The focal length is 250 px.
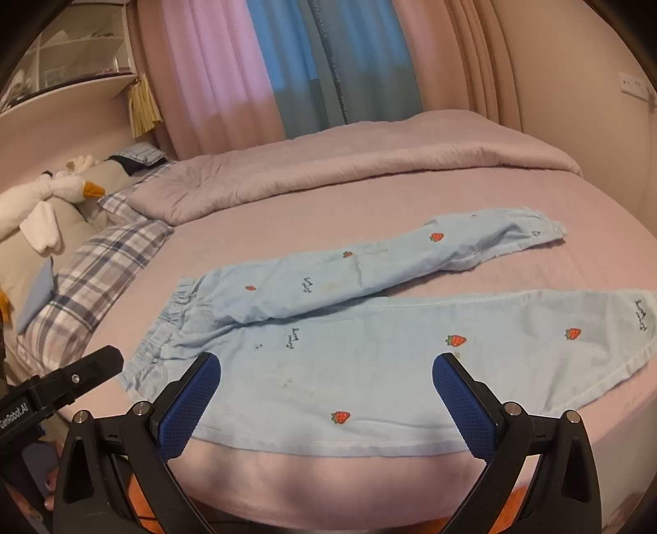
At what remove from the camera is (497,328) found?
0.24 metres

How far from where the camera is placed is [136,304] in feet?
1.58

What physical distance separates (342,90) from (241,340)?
139.5cm

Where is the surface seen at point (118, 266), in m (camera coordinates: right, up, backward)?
(-0.615, 0.052, -0.563)

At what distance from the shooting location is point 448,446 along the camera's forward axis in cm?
16.6

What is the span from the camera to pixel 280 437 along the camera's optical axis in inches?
8.26

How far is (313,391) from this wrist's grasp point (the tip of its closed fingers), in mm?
133

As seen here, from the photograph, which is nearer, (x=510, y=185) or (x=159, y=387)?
(x=159, y=387)

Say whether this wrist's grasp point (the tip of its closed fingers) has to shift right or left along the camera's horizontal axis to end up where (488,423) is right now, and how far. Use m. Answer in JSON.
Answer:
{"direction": "right", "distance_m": 0.050}

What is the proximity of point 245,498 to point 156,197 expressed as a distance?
105.7 centimetres

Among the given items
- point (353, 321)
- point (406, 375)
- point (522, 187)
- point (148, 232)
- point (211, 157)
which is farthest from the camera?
point (211, 157)

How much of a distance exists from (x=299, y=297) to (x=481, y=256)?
0.868ft

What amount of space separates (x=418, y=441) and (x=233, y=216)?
0.73 m

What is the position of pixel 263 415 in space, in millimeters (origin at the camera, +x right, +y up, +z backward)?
(-66, -132, -230)

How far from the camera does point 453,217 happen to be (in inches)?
13.82

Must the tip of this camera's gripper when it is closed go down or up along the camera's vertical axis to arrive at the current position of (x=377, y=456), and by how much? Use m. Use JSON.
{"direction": "down", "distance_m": 0.111}

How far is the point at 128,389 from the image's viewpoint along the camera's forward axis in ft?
0.86

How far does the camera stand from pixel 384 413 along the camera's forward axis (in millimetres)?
206

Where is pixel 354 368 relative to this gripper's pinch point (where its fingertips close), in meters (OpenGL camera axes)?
(0.025, -0.049, -0.123)

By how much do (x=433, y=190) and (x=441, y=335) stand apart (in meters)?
0.42

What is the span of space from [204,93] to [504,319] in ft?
5.82

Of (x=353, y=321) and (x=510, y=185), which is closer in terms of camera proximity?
(x=353, y=321)

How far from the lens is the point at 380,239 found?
17.05 inches

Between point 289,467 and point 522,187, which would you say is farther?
point 522,187

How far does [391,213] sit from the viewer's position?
493 mm

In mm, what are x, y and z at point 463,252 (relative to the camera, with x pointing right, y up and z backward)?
(181, 42, -308)

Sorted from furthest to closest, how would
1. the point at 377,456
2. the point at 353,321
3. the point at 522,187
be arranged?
the point at 522,187 > the point at 353,321 > the point at 377,456
